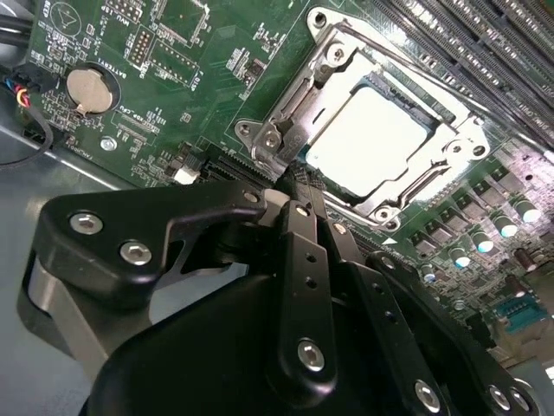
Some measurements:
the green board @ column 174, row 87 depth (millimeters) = 152
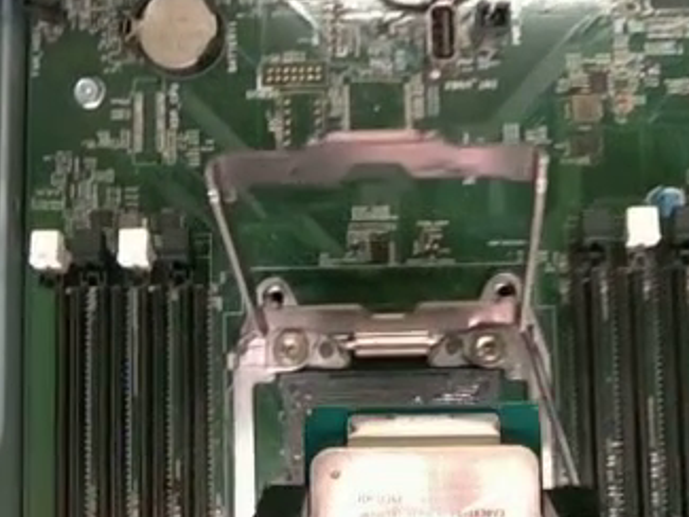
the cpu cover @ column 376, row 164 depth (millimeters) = 205
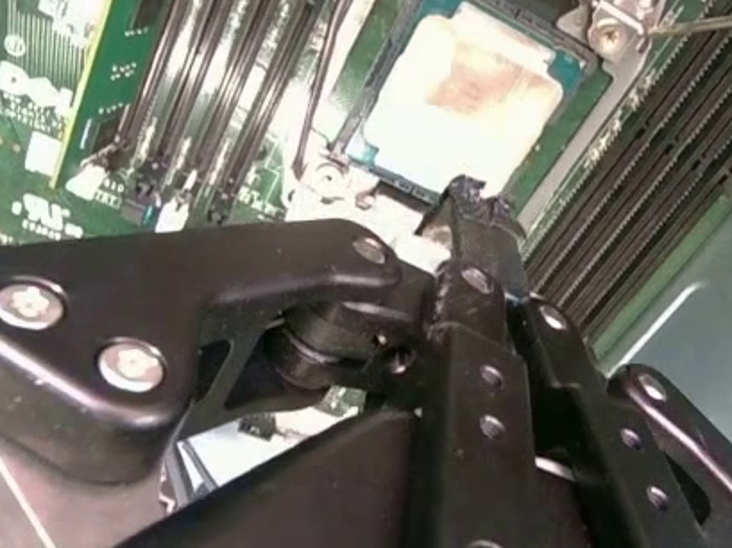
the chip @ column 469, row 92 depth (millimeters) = 183
